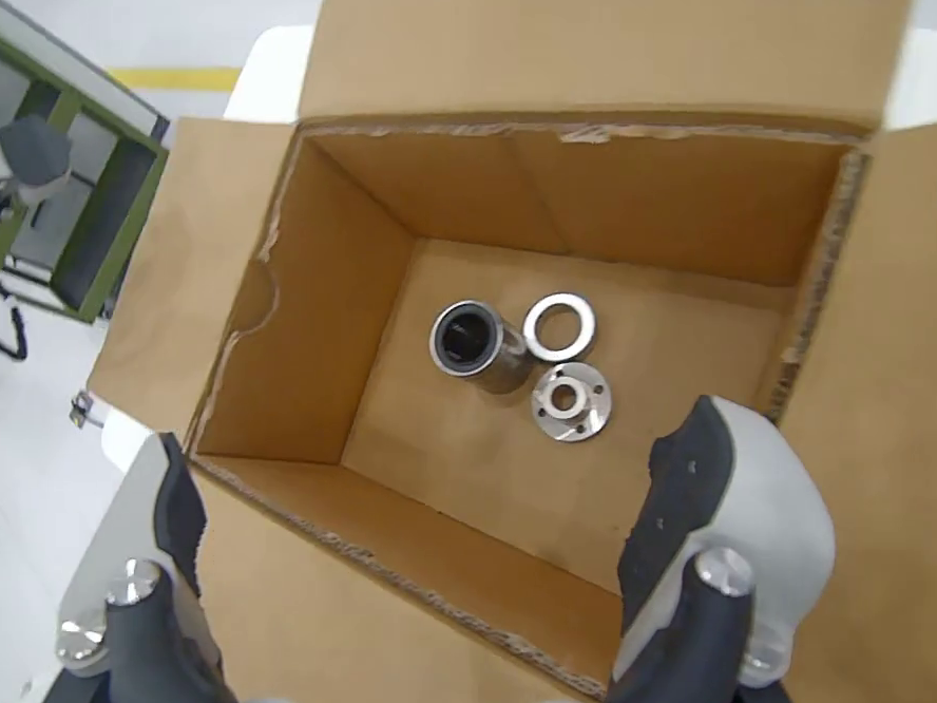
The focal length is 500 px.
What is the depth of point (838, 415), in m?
0.15
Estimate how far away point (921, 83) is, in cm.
27.4
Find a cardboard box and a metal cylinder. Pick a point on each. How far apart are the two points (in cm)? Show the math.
Cardboard box: pixel (616, 90), depth ≈ 21.0 cm
Metal cylinder: pixel (476, 345), depth ≈ 34.6 cm
Difference in the image plane ≈ 10.7 cm
Depth difference = 34.6 − 21.0 = 13.6 cm
Distance = √(difference in the image plane² + depth difference²) = √(10.7² + 13.6²) = 17.3 cm
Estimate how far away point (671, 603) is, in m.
0.07
